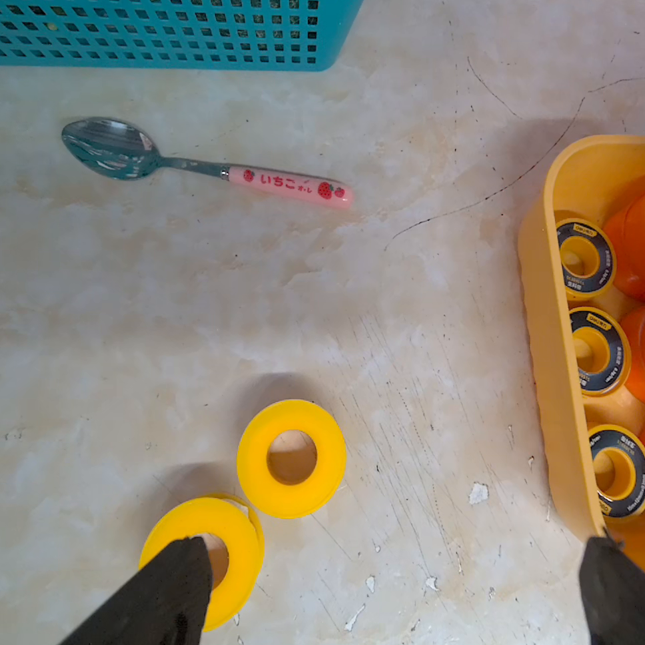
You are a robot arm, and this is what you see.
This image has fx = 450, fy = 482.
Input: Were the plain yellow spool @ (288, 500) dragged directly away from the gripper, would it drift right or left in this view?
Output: left
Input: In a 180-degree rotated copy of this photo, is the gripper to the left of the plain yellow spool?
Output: yes
